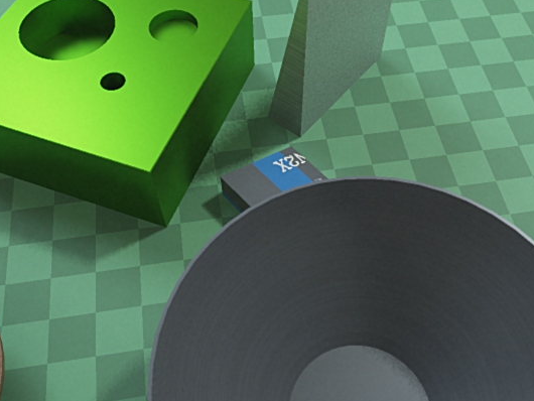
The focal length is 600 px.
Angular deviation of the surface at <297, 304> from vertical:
39 degrees
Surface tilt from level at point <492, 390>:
51 degrees
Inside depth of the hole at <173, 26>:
0.7 cm
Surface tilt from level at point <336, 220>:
60 degrees
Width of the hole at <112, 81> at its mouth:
1.3 cm
